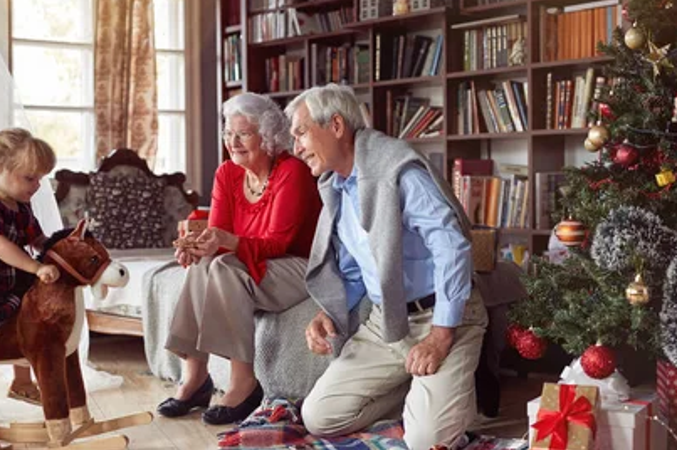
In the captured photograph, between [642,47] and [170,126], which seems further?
[170,126]

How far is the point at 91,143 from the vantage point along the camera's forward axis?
633 centimetres

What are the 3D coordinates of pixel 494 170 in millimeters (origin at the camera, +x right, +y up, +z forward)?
(807, 282, 5337)

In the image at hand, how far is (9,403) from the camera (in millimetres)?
3327

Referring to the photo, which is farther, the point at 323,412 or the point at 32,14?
the point at 32,14

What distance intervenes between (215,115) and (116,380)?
10.3ft

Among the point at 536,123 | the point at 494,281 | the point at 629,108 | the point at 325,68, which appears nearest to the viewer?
the point at 629,108

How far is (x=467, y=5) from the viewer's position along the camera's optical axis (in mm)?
5162

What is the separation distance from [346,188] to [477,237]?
62 centimetres

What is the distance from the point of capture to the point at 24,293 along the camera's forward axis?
2.79 m

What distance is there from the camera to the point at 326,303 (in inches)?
120

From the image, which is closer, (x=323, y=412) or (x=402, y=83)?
(x=323, y=412)

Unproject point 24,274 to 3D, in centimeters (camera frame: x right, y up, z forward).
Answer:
(-86, -14, 280)

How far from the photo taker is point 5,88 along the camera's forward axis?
135 inches

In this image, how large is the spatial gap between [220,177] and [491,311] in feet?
3.44

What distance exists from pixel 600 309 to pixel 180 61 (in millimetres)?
4564

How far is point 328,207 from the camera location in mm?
3076

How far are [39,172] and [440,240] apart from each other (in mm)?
1090

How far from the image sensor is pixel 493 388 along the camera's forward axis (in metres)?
3.26

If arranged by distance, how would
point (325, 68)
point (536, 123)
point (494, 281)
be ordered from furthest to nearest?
point (325, 68), point (536, 123), point (494, 281)

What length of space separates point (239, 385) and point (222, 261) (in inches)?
15.8

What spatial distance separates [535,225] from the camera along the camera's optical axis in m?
4.93

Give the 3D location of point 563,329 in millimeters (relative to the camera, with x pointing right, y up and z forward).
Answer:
(605, -282, 2786)
